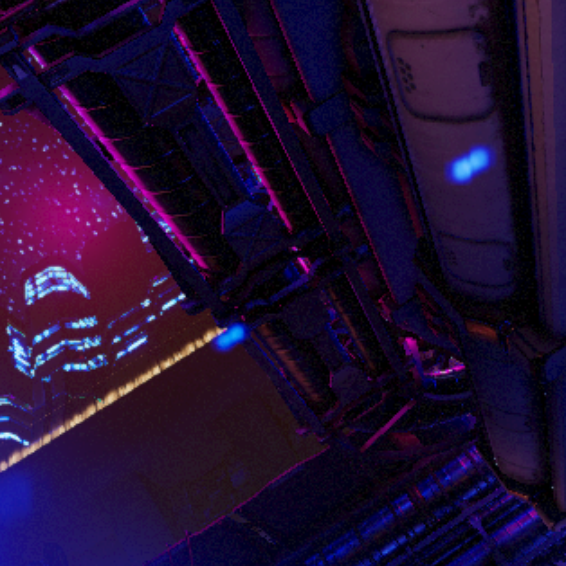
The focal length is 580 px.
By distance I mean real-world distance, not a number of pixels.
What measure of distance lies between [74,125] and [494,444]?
270 inches

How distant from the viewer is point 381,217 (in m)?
9.68

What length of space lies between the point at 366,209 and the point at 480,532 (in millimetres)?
15134

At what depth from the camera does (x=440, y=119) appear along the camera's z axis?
11.6 feet

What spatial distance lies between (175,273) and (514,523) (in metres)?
16.8

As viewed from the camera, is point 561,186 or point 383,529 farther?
point 383,529

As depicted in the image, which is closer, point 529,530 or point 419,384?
point 419,384

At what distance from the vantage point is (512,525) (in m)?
19.7

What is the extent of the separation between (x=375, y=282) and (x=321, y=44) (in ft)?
18.1

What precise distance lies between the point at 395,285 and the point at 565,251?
7.30 m

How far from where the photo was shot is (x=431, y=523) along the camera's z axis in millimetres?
21026

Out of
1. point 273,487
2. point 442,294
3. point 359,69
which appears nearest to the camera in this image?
point 442,294

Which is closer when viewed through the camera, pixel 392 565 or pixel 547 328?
pixel 547 328

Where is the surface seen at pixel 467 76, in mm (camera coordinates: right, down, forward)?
(1074, -1196, 3202)

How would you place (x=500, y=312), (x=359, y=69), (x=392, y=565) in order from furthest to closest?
(x=392, y=565) → (x=359, y=69) → (x=500, y=312)

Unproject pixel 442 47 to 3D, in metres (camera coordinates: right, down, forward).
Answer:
(0.90, -1.32, 3.10)

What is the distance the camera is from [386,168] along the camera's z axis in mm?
9018

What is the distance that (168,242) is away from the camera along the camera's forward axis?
8.00m

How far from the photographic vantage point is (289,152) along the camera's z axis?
7790 millimetres

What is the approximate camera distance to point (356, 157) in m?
8.64

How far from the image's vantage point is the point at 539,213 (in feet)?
11.6

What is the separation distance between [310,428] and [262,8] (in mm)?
8554

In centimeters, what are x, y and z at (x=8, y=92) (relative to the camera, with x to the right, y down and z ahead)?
(-276, -195, 609)
